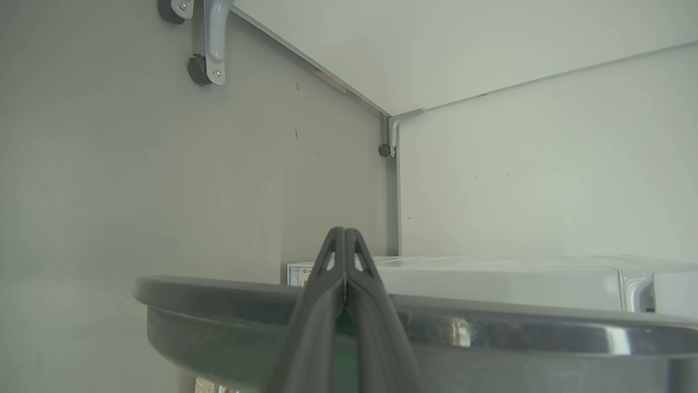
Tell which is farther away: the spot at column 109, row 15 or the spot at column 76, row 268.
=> the spot at column 109, row 15
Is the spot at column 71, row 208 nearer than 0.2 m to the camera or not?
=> no
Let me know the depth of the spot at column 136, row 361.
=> 0.433 m
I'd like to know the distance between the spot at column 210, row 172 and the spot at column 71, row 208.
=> 0.243 m
